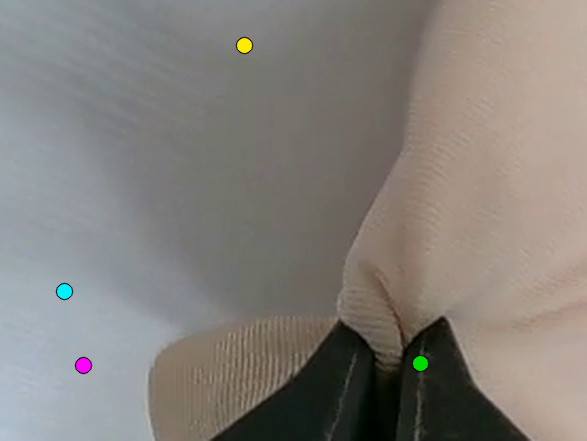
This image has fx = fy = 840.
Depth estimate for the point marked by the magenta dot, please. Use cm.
26.6
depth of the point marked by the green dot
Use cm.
11.4
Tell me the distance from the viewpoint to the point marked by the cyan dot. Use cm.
24.9
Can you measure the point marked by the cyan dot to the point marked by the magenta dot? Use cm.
2.9
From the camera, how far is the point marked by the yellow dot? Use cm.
20.4
